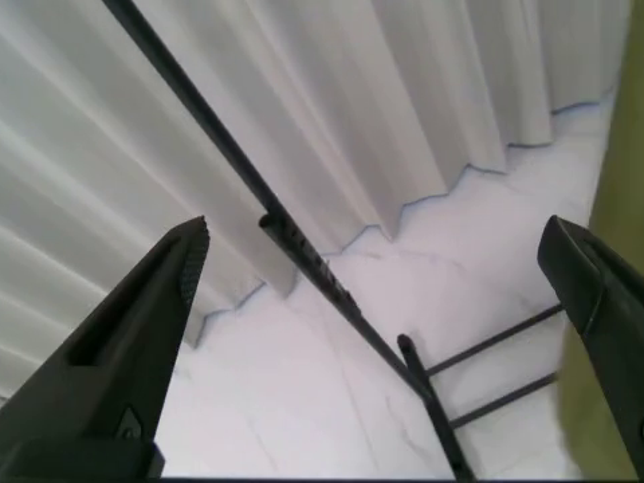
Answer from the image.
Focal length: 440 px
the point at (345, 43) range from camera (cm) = 105.3
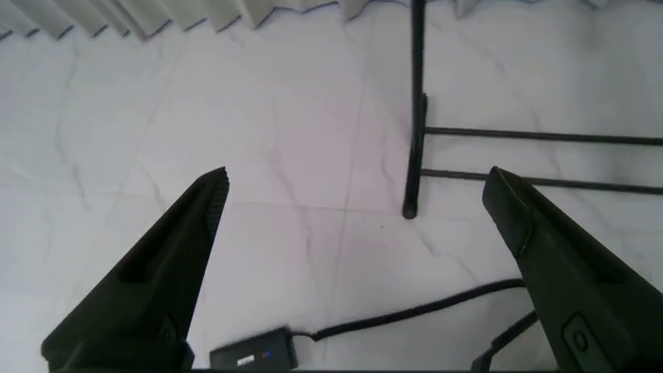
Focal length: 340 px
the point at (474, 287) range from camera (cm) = 81.1
